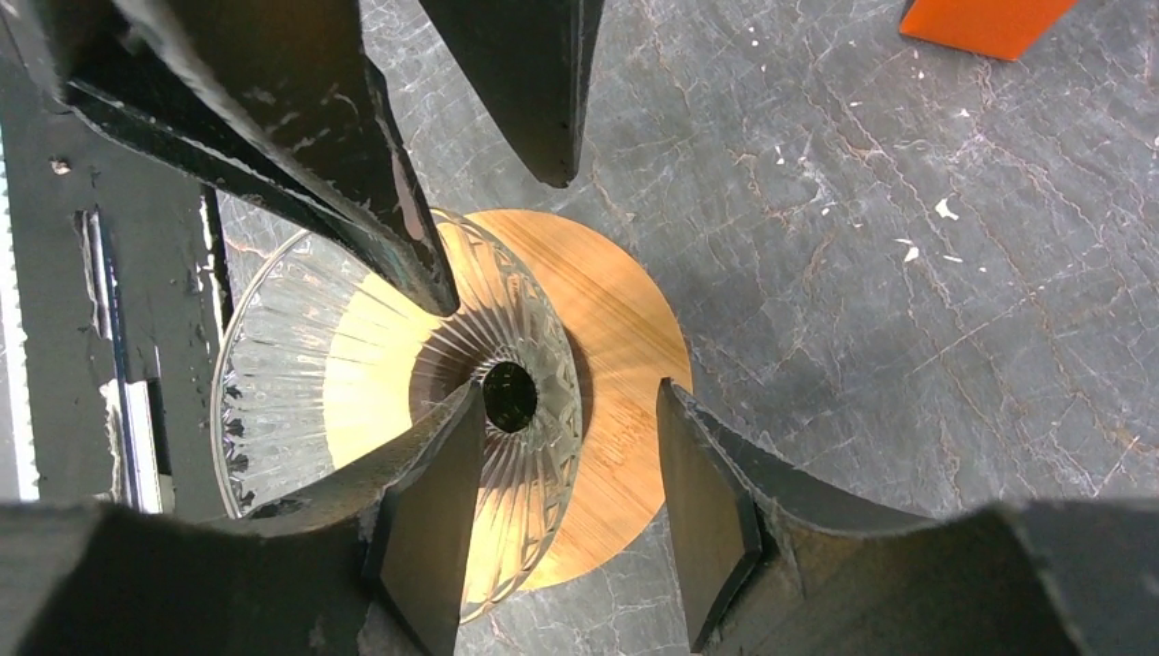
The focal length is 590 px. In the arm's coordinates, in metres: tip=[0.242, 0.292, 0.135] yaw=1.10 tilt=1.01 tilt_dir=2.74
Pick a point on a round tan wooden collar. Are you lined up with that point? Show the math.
Round tan wooden collar: at (602, 290)
Where the gripper would land if lowered straight down: (582, 396)
Gap right in the picture ≈ 0.006 m
Gap up in the picture ≈ 0.033 m
Picture right, in the arm's axes = (cos(yaw), sin(yaw)) = (cos(1.10), sin(1.10)) = (0.454, 0.891)
Picture up, in the arm's axes = (-sin(yaw), cos(yaw)) = (-0.891, 0.454)
Move = gap right · picture right + gap up · picture up = 0.006 · (0.454, 0.891) + 0.033 · (-0.891, 0.454) = (-0.027, 0.020) m
New position = tip + move = (0.242, 0.292) + (-0.027, 0.020) = (0.215, 0.312) m
Length of the move = √((-0.027)² + 0.020²) = 0.034 m
Lined up (within 0.02 m)? 0.034 ≥ 0.02, so no
